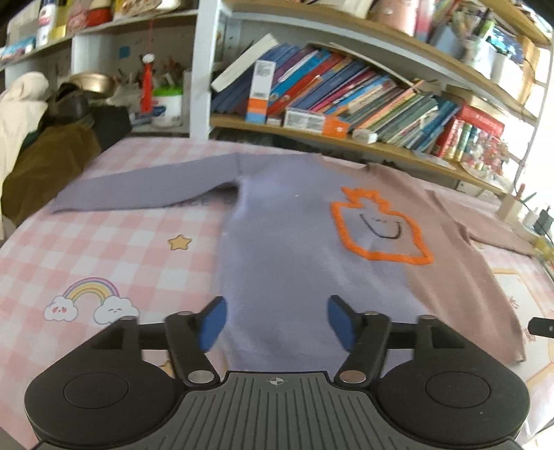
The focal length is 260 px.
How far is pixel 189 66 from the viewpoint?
619mm

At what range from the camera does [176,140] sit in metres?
0.51

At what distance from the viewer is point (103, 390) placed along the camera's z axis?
46mm

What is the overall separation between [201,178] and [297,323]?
272mm

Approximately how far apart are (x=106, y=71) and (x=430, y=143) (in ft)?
3.37

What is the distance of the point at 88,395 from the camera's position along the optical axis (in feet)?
0.14

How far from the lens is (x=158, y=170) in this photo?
1.262 ft

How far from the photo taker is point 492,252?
0.37 meters

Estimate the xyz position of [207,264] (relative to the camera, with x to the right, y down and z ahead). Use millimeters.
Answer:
(-71, 25, 252)

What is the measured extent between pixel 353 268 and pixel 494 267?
305mm

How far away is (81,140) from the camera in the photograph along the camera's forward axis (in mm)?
330

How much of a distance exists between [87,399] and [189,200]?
31.6cm

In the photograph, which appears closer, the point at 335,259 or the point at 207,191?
the point at 335,259

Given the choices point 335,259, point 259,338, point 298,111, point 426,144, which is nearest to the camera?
point 259,338

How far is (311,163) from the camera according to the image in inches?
18.44

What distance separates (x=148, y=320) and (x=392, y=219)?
13.52 inches

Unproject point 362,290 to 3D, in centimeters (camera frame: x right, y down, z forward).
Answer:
(8.2, 5.1, 24.2)

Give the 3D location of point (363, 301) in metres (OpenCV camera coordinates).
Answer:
(0.081, 0.059, 0.231)

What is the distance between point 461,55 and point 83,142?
81.3cm

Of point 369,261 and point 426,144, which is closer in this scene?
point 369,261

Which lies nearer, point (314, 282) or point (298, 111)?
point (314, 282)

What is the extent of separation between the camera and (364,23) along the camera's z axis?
36.8 cm

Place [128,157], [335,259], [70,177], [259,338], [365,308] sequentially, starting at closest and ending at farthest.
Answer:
1. [259,338]
2. [365,308]
3. [335,259]
4. [70,177]
5. [128,157]
